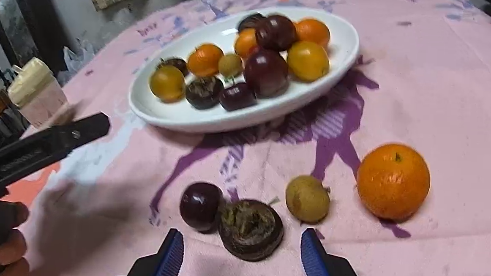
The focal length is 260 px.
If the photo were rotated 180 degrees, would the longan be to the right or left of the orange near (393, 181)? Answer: right
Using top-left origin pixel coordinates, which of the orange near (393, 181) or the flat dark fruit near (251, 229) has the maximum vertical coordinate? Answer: the flat dark fruit
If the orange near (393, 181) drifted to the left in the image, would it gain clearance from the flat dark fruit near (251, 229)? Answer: no
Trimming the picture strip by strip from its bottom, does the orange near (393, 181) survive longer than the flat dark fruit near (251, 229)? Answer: yes
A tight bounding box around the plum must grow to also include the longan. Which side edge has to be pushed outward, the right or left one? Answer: right
